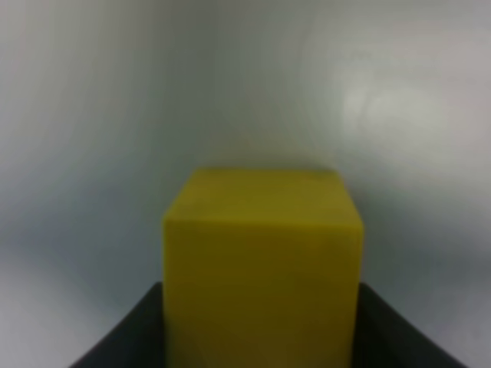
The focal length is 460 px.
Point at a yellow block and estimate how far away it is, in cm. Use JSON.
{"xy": [263, 248], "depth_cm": 9.8}
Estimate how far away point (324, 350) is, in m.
0.102
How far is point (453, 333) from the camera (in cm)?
13.8
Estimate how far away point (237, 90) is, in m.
0.124
